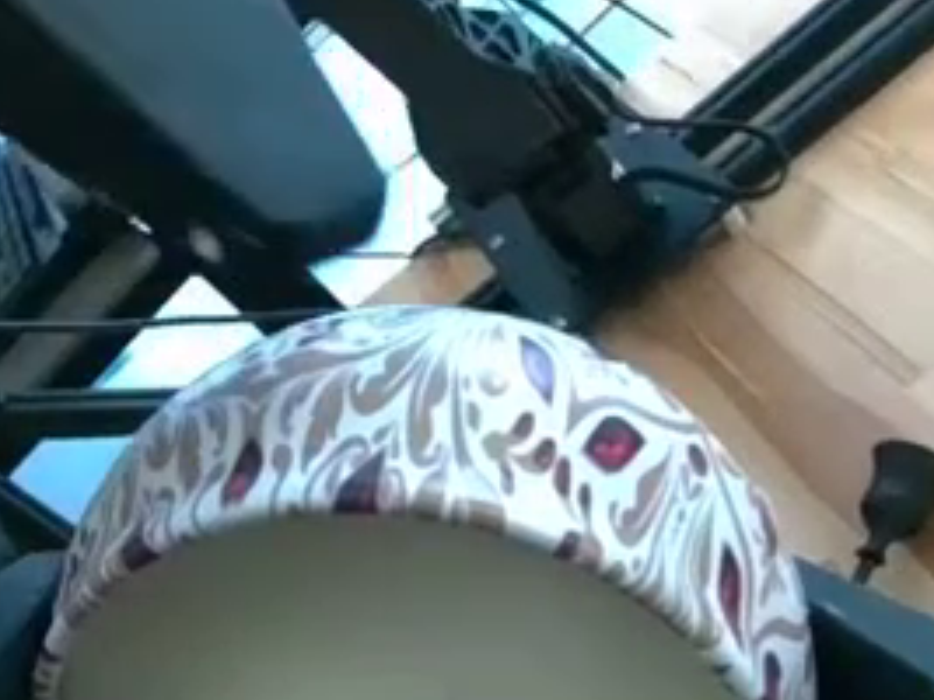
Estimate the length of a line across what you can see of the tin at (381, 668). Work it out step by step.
Physical span ≈ 5.8 cm
Edges: (36, 668), (813, 668)
Apparent span = 813 - 36 = 777 px
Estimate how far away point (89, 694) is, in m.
0.10
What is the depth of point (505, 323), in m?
0.09
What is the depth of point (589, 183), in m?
0.61
